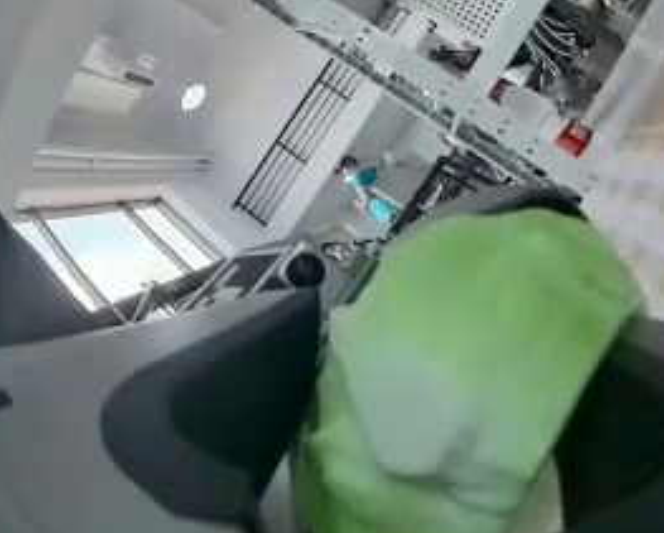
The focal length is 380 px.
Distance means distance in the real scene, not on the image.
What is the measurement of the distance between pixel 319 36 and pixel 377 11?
0.22m

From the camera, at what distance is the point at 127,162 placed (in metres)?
5.84

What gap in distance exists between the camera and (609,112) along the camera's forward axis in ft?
2.62

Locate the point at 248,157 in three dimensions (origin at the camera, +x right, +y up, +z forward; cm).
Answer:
(-163.9, 197.1, 721.4)

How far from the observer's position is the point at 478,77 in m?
0.55

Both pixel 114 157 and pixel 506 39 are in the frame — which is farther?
pixel 114 157

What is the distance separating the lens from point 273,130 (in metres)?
6.91

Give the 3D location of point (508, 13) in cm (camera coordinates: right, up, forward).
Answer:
(29.7, 41.6, 50.2)

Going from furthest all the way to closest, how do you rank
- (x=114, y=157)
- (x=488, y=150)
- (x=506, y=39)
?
(x=114, y=157)
(x=488, y=150)
(x=506, y=39)

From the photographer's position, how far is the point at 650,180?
0.35 m

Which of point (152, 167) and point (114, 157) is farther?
point (152, 167)

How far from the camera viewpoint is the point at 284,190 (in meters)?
7.35

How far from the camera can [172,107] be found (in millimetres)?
6398

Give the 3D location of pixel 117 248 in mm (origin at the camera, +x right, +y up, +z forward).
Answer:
(-2982, 82, 5366)

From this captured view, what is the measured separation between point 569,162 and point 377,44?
15.69 inches

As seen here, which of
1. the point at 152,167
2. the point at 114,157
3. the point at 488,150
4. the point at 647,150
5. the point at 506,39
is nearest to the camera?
the point at 647,150

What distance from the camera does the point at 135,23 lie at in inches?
177.10

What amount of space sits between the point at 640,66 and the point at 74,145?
20.079 ft

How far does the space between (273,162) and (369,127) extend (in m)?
1.96

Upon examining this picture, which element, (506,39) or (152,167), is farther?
(152,167)

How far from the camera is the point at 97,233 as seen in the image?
529.9 centimetres

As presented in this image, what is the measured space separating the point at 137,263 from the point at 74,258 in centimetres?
91.5

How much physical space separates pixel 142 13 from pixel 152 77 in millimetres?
927
